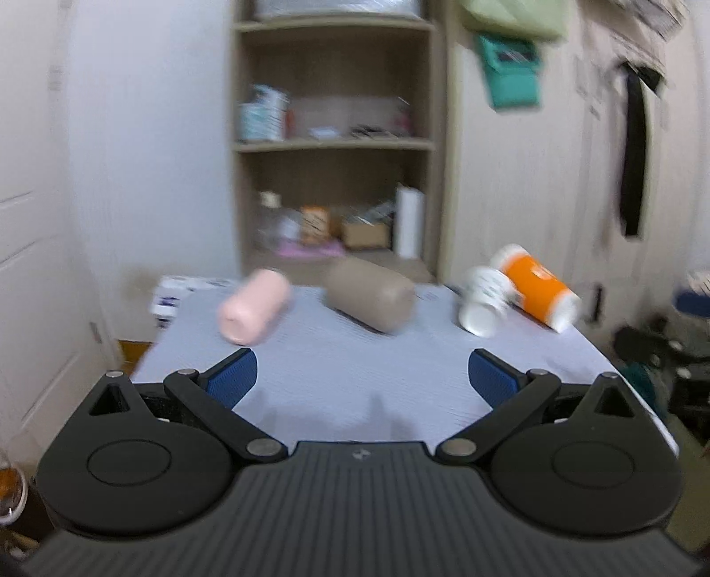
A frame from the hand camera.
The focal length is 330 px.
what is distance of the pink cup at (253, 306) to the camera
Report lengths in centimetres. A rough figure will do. 37 centimetres
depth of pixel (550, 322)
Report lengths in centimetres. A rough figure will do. 40 centimetres
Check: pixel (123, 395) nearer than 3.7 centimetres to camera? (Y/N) N
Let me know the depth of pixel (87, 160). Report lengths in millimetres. 929 millimetres
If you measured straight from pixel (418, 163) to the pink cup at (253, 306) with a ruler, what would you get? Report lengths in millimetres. 650 millimetres
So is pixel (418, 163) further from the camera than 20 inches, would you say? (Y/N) Y
